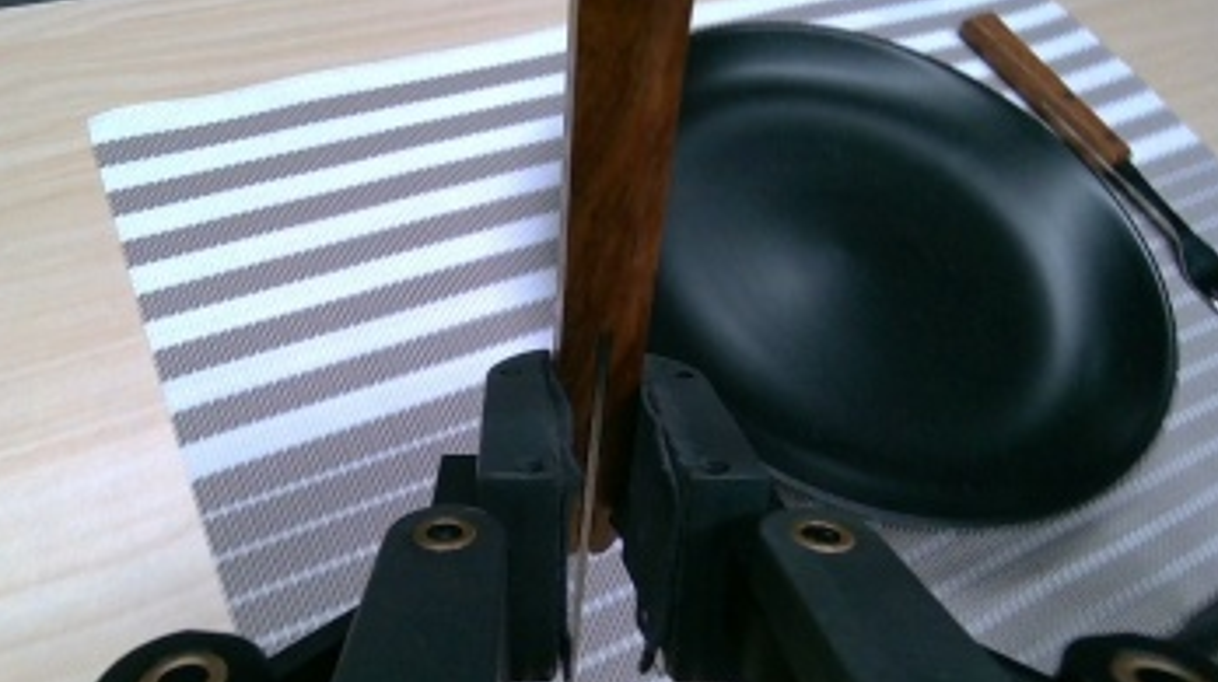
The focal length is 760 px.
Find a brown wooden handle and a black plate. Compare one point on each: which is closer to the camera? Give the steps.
Brown wooden handle: at (1009, 64), depth ≈ 34.7 cm
Black plate: at (911, 302), depth ≈ 27.1 cm
Comparison: 27.1 < 34.7
Answer: black plate
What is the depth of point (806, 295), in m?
0.267
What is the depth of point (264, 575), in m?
0.204
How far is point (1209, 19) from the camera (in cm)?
39.9
